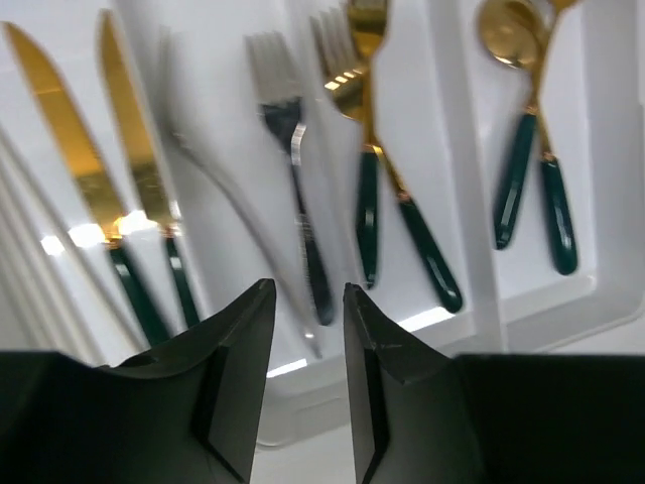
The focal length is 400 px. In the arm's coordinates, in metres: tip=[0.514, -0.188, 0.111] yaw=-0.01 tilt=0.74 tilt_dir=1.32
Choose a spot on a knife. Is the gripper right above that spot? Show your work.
Knife: at (77, 146)
Going straight down, the gripper lands at: (281, 250)
Error right in the image ≈ -0.104 m
Error up in the image ≈ 0.057 m
Image right, in the arm's axes = (cos(yaw), sin(yaw)) = (cos(-0.01), sin(-0.01)) = (1.000, -0.010)
Image up, in the arm's axes = (-sin(yaw), cos(yaw)) = (0.010, 1.000)
Move = error right * image right + error up * image up = -0.104 * (1.000, -0.010) + 0.057 * (0.010, 1.000) = (-0.103, 0.058) m
New position = tip + move = (0.514, -0.188) + (-0.103, 0.058) = (0.411, -0.130) m
Distance to move = sqrt((-0.103)^2 + 0.058^2) = 0.118 m
Lined up (within 0.02 m)? 0.118 >= 0.02, so no
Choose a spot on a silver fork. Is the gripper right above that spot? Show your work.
Silver fork: at (278, 88)
Going straight down, the gripper lands at: (281, 250)
Error right in the image ≈ -0.001 m
Error up in the image ≈ 0.088 m
Image right, in the arm's axes = (cos(yaw), sin(yaw)) = (cos(-0.01), sin(-0.01)) = (1.000, -0.010)
Image up, in the arm's axes = (-sin(yaw), cos(yaw)) = (0.010, 1.000)
Move = error right * image right + error up * image up = -0.001 * (1.000, -0.010) + 0.088 * (0.010, 1.000) = (0.000, 0.088) m
New position = tip + move = (0.514, -0.188) + (0.000, 0.088) = (0.514, -0.100) m
Distance to move = sqrt(0.000^2 + 0.088^2) = 0.088 m
Lined up (within 0.02 m)? 0.088 >= 0.02, so no
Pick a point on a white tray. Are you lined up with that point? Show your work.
White tray: at (448, 101)
Going straight down, the gripper lands at: (281, 250)
Error right in the image ≈ 0.098 m
Error up in the image ≈ 0.086 m
Image right, in the arm's axes = (cos(yaw), sin(yaw)) = (cos(-0.01), sin(-0.01)) = (1.000, -0.010)
Image up, in the arm's axes = (-sin(yaw), cos(yaw)) = (0.010, 1.000)
Move = error right * image right + error up * image up = 0.098 * (1.000, -0.010) + 0.086 * (0.010, 1.000) = (0.099, 0.085) m
New position = tip + move = (0.514, -0.188) + (0.099, 0.085) = (0.613, -0.103) m
Distance to move = sqrt(0.099^2 + 0.085^2) = 0.130 m
Lined up (within 0.02 m)? 0.130 >= 0.02, so no
